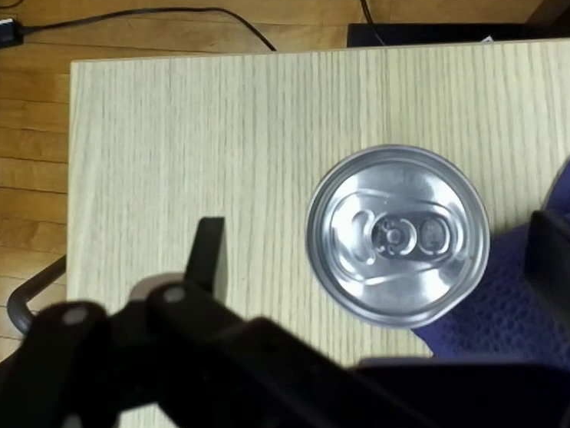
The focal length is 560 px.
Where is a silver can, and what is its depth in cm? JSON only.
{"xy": [398, 220], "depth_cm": 18.4}
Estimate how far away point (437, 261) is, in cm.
18.0
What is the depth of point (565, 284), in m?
0.142
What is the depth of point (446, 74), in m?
0.274
